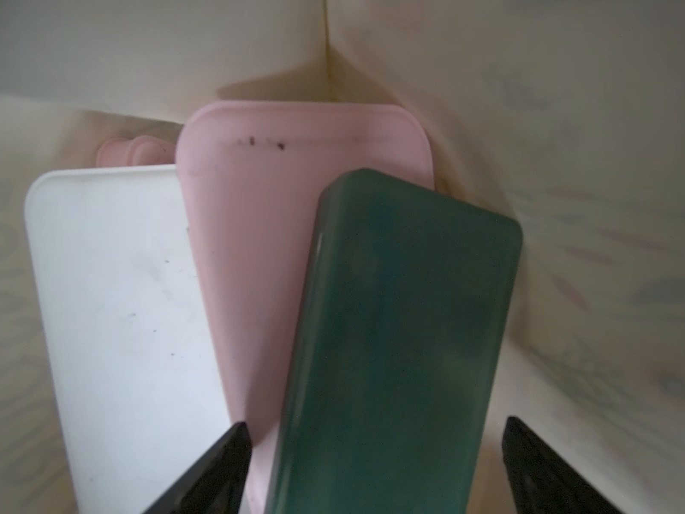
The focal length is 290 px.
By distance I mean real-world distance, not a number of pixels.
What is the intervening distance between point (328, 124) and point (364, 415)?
0.306 feet

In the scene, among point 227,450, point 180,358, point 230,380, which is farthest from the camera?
point 180,358

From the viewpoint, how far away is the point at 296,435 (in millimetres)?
86

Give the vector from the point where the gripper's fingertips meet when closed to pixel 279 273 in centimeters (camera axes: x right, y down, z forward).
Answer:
(-3.1, -4.7, 1.1)

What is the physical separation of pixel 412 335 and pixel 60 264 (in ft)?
0.534

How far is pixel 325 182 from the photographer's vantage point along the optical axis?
106 mm

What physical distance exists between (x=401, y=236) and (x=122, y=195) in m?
0.135

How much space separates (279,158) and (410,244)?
0.054 m

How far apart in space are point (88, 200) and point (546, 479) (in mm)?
200

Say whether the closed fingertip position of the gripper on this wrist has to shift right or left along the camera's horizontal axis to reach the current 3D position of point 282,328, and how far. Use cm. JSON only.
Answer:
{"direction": "left", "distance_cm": 3.0}

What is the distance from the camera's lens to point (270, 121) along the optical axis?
0.340 ft

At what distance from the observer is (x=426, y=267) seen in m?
0.090

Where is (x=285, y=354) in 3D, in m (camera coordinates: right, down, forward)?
(-0.020, 0.033, 0.105)

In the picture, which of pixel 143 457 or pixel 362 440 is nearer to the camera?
pixel 362 440

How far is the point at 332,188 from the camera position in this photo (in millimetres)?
92

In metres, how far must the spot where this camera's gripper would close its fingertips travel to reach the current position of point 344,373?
0.022

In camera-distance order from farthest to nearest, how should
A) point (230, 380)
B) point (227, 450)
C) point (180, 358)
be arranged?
point (180, 358), point (230, 380), point (227, 450)

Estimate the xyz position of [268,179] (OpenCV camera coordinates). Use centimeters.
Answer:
(-2.5, -2.5, 10.4)

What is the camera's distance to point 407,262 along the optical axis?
8.9 centimetres

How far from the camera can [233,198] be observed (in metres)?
0.102

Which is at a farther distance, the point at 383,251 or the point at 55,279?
the point at 55,279

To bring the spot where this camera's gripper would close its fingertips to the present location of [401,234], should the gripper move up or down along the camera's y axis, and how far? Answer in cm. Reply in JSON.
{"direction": "up", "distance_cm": 5.9}

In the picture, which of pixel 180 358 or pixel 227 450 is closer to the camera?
pixel 227 450

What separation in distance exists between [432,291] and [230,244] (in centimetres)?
7.0

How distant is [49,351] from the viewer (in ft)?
0.485

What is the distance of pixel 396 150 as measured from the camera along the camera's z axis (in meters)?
0.109

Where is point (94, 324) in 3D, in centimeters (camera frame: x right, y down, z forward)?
(-11.6, 3.0, 14.6)
